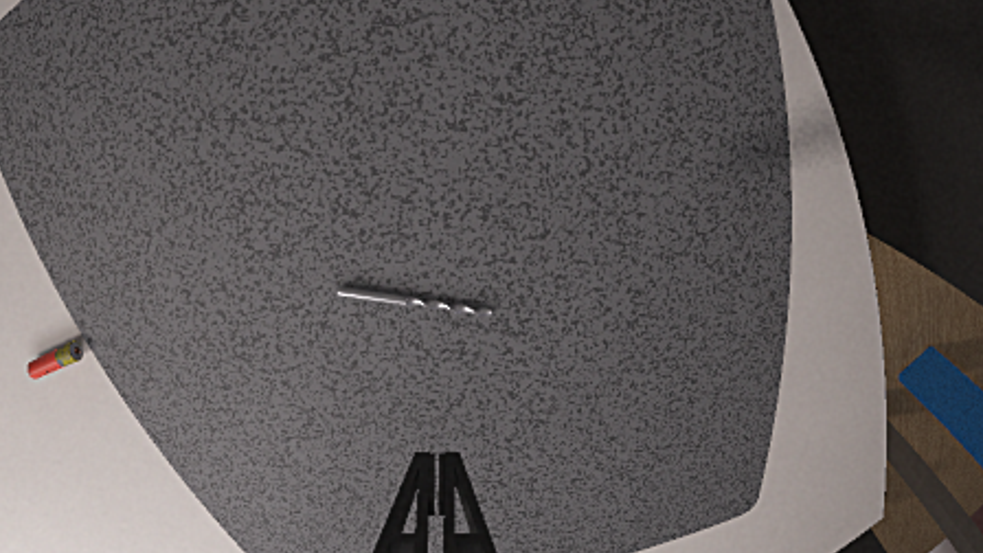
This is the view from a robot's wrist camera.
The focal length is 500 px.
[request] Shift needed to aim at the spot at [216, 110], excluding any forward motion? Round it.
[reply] 9 cm to the left / 7 cm up
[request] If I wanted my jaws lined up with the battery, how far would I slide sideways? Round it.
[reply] 20 cm to the left
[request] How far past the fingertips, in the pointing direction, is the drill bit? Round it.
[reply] approx. 10 cm
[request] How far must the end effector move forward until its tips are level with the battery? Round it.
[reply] approx. 9 cm
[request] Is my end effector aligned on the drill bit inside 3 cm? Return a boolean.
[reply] true
